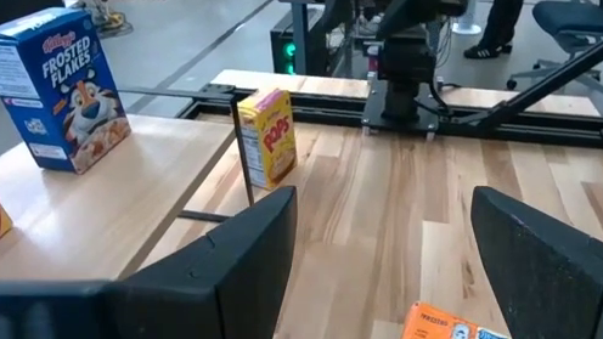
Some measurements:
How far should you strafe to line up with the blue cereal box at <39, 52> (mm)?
247 millimeters to the left
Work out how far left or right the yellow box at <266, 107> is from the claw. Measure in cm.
12.2 centimeters to the left
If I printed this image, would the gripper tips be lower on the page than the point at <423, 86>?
yes
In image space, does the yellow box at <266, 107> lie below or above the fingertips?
above
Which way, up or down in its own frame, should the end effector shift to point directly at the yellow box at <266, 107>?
down
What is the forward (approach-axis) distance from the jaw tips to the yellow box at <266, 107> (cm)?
approx. 38.4 centimeters
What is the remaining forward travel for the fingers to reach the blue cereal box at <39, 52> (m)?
approx. 0.198 meters
